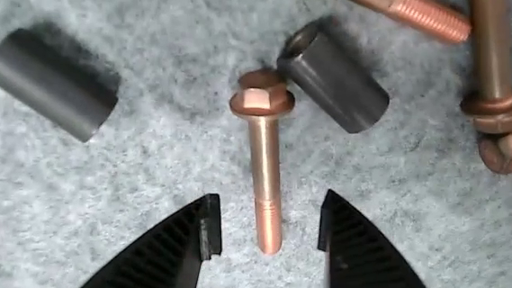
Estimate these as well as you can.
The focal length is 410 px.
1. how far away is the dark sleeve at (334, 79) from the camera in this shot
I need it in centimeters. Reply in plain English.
The dark sleeve at (334, 79) appears at a camera distance of 12.2 centimeters.
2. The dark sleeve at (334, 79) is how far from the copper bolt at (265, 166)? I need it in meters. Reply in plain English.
The Euclidean distance from the copper bolt at (265, 166) to the dark sleeve at (334, 79) measures 0.035 meters.
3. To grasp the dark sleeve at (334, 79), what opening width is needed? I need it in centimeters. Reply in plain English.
For the dark sleeve at (334, 79), the width is 1.8 centimeters.
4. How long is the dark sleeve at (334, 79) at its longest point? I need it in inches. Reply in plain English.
Judging from the image, the dark sleeve at (334, 79) is about 1.5 inches long.
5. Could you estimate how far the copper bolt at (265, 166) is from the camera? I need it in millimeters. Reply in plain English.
Measured from the camera, the copper bolt at (265, 166) is 135 millimeters away.
